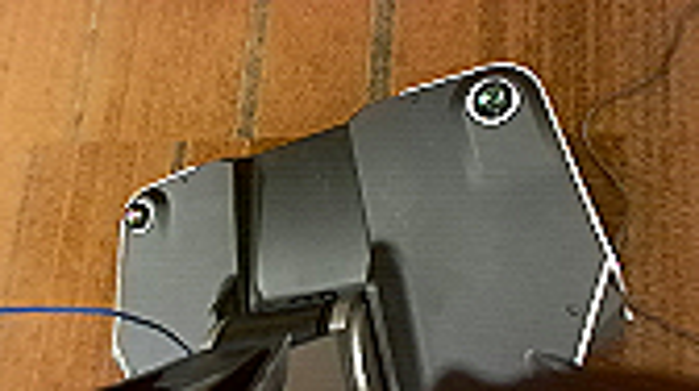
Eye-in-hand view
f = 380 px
is the point at (576, 339) further away than 0.1 m from cam
True or false? true
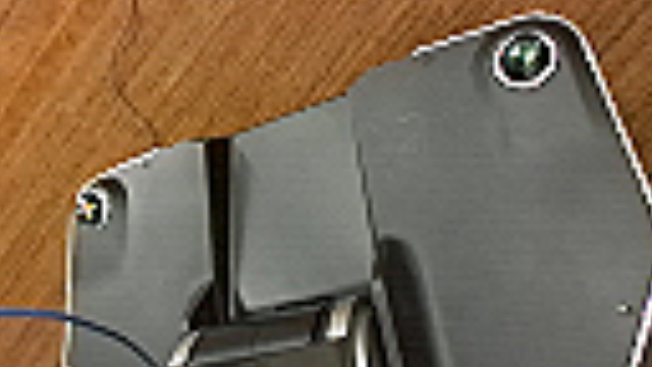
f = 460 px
is the point at (7, 129) further away than 0.5 m from cam
True or false? true
